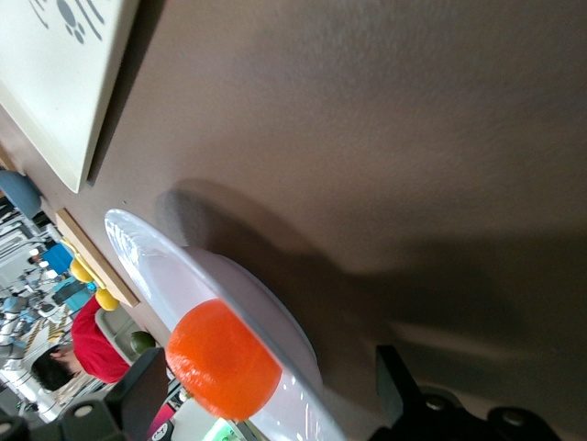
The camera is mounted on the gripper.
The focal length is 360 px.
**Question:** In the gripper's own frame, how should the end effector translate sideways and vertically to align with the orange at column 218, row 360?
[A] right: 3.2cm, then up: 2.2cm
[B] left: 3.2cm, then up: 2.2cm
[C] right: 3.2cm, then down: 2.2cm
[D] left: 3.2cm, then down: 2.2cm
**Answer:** D

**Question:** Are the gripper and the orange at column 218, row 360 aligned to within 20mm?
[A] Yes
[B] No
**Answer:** B

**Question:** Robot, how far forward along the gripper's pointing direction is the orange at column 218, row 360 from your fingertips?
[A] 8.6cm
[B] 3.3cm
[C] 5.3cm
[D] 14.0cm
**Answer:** B

